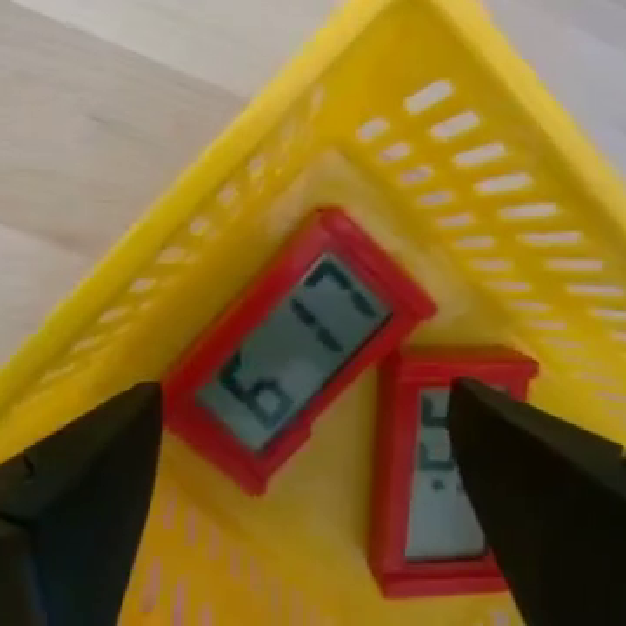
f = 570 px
how much to nudge the hand left or right for the small red clock at pixel (332, 305)
[millimeters] A rough figure will do. Format: JSON Count right as positive.
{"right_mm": 6}

Find the left/right offset of the yellow bin at pixel (409, 101) relative to the tips of the gripper. [millimeters] A rough figure will do. Format: JSON Positive means right.
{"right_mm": 17}

Quick check: fingertips to the small red clock at pixel (332, 305), along the approach axis, how far, in millimeters? A rough figure will do. Format: JSON
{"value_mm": 24}

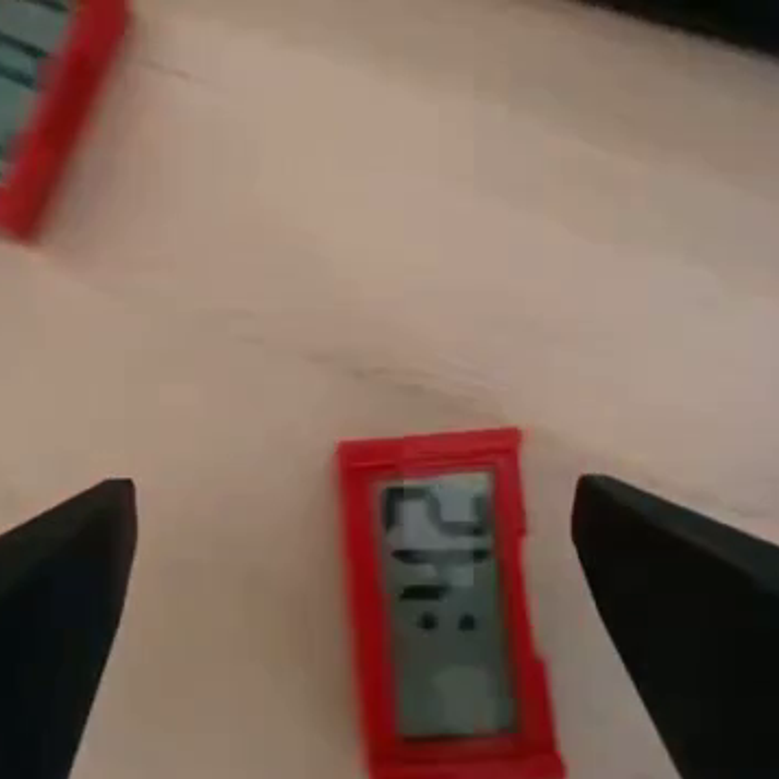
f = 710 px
how much to nudge the hand left or right for the small grey display at pixel (457, 701)
[millimeters] A rough figure will do. Format: JSON Positive means right.
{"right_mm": 18}

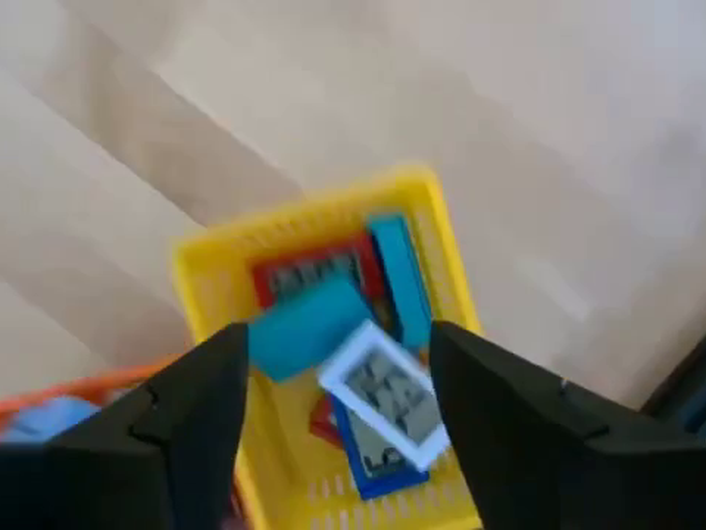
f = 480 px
how much to nudge the hand left or right for the blue block at pixel (387, 227)
[millimeters] A rough figure will do. Format: JSON Count right as positive.
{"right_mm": 28}

